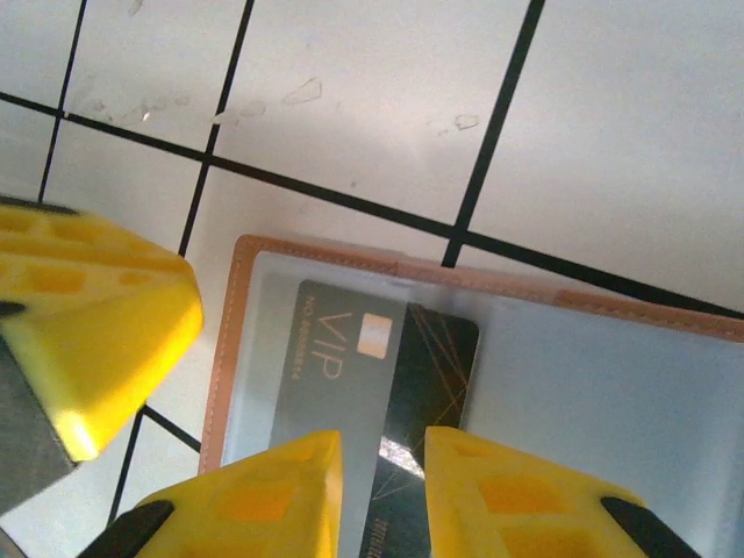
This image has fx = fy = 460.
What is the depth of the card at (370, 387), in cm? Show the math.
Real size ≈ 6.3 cm
Endpoints: (341, 517), (391, 300)
Apparent size = √((391 - 341)² + (517 - 300)²) = 223 px
Depth = focal length × real size / apparent size = 460 × 6.3 / 223 = 13.0 cm
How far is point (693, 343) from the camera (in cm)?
9.7
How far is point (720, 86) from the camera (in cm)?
10.0
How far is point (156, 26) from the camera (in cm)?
18.2
